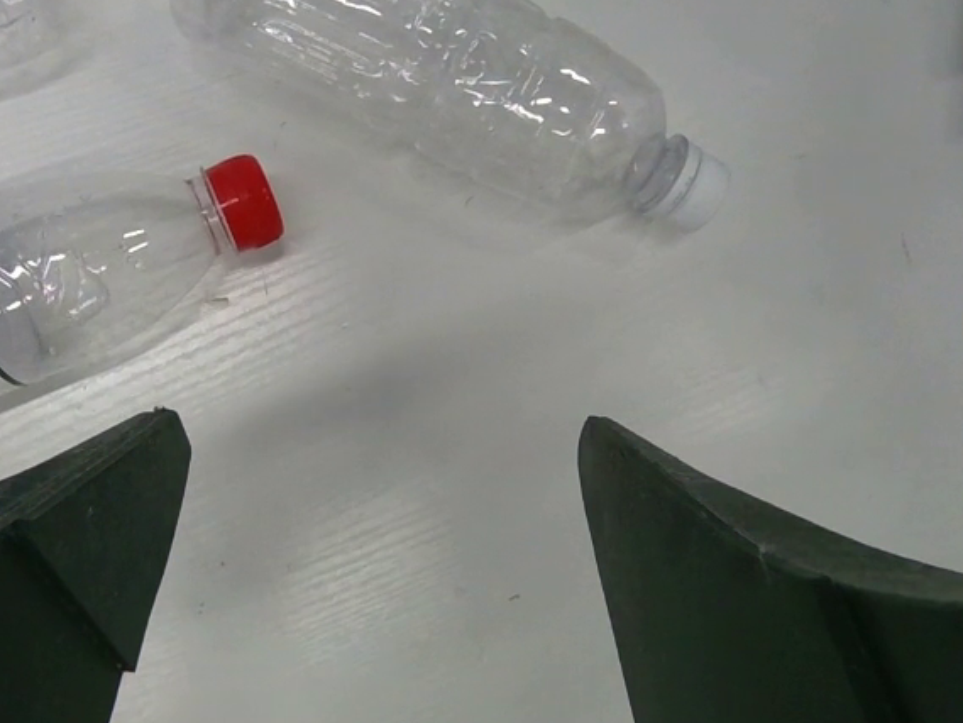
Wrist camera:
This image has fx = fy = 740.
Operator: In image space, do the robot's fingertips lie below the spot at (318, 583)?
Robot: No.
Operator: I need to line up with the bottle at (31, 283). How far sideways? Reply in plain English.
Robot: It comes to 114 millimeters left.
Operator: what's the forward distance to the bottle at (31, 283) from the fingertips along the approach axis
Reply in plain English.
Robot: 80 millimeters ahead.
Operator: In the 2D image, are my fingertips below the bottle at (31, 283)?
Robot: Yes.
